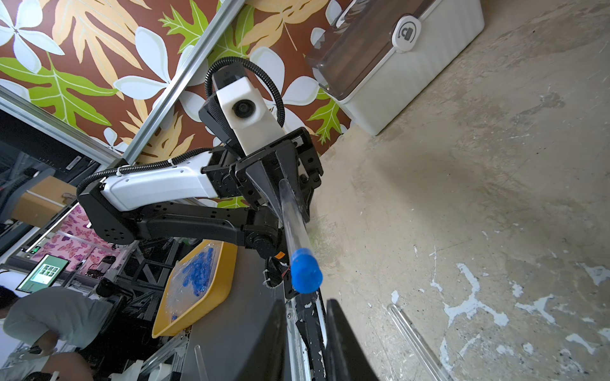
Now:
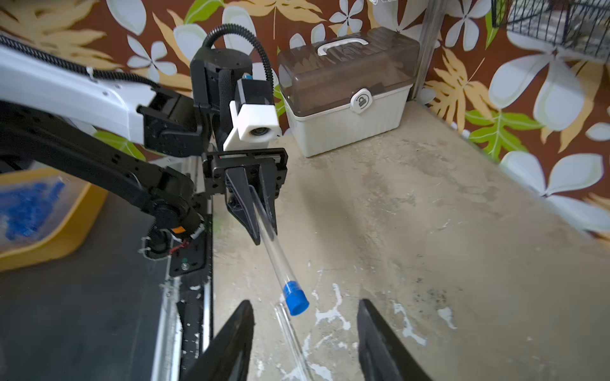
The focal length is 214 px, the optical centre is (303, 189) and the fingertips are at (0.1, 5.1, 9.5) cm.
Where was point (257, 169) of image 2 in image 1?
[275, 156]
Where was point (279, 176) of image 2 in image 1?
[311, 157]
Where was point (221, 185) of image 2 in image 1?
[253, 189]
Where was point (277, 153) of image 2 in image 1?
[297, 135]
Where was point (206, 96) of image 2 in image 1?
[222, 130]
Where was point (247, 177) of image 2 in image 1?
[265, 168]
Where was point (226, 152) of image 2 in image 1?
[247, 157]
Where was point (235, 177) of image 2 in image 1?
[254, 172]
